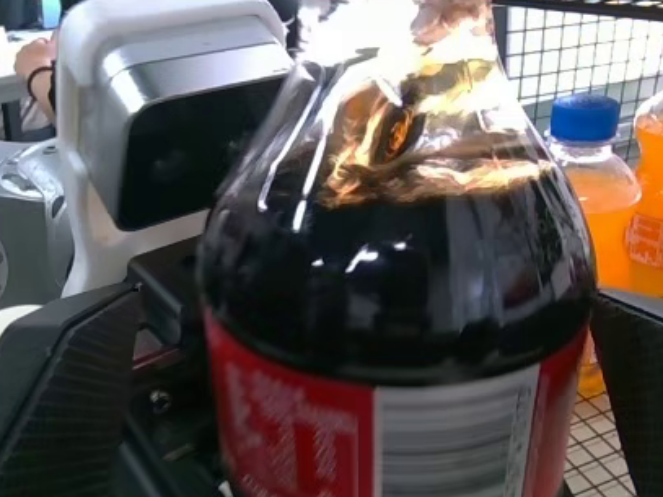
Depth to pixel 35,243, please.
about 21.3cm
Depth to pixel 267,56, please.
about 13.2cm
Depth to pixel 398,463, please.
about 7.8cm
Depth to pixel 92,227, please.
about 14.0cm
